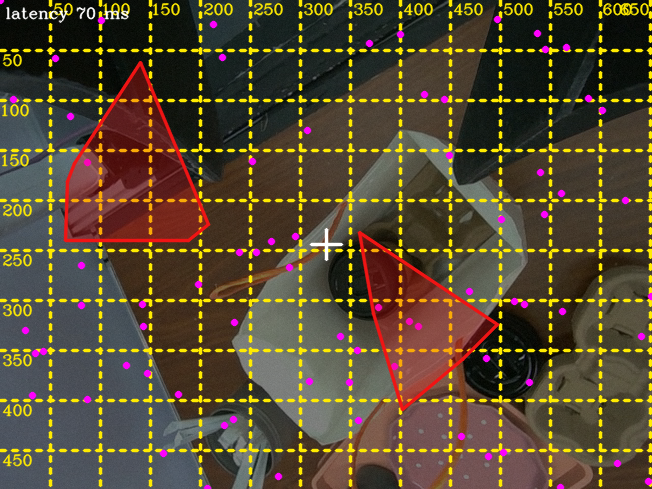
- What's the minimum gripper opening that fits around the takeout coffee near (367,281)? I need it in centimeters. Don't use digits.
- nine centimetres
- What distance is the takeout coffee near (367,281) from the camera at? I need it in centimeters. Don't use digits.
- forty-two centimetres
